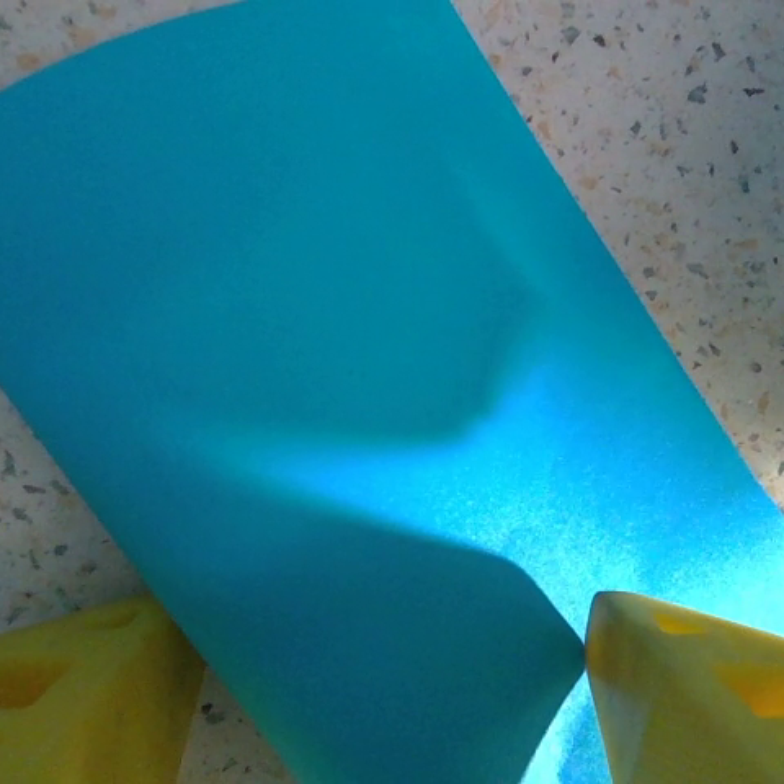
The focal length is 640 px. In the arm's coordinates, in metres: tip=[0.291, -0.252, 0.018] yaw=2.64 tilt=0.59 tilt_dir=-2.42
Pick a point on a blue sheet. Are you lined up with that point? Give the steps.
Blue sheet: pixel (263, 252)
Going straight down, the gripper lands at: (394, 624)
Offset right in the picture ≈ -0.020 m
Offset up in the picture ≈ 0.054 m
Picture right, in the arm's axes = (cos(yaw), sin(yaw)) = (cos(2.64), sin(2.64)) = (-0.877, 0.481)
Picture up, in the arm's axes = (-sin(yaw), cos(yaw)) = (-0.481, -0.877)
Move = offset right × picture right + offset up × picture up = -0.020 × (-0.877, 0.481) + 0.054 × (-0.481, -0.877) = (-0.008, -0.057) m
Goal = tip + move = (0.291, -0.252) + (-0.008, -0.057) = (0.283, -0.309) m
Length of the move = √((-0.008)² + (-0.057)²) = 0.058 m
Lined up (within 0.02 m)? 0.058 ≥ 0.02, so no
